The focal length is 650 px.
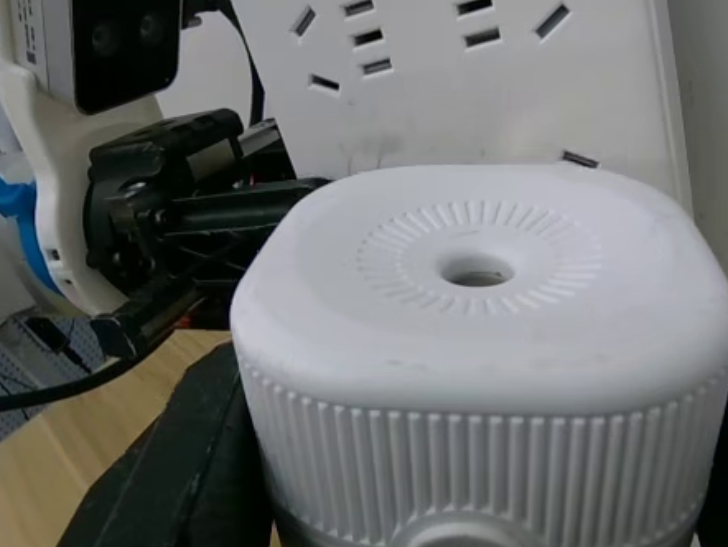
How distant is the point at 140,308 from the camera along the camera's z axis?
0.166 m

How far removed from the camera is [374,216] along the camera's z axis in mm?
90

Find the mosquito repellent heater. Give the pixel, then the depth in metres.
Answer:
[481, 361], 0.059 metres

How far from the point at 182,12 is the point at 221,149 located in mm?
44

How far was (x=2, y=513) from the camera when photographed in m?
0.507

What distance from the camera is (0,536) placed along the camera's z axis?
0.489 m

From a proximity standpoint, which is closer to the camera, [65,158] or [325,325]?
[325,325]

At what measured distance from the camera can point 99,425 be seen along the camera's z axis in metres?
0.543

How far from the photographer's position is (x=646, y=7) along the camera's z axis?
0.381 feet

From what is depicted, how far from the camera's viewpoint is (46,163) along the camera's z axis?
184mm

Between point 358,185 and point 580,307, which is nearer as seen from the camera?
point 580,307

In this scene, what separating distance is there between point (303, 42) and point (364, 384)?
11.4 cm

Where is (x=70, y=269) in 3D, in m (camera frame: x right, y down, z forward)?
(-0.085, -0.001, 0.193)

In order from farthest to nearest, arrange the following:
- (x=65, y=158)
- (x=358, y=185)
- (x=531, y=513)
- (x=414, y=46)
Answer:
(x=65, y=158) > (x=414, y=46) > (x=358, y=185) > (x=531, y=513)

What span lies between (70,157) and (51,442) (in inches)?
17.12

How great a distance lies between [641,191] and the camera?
8.9 cm

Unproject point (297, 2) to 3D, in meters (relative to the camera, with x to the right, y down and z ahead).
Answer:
(-0.015, -0.062, 0.149)

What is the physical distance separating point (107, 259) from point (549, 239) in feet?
0.493
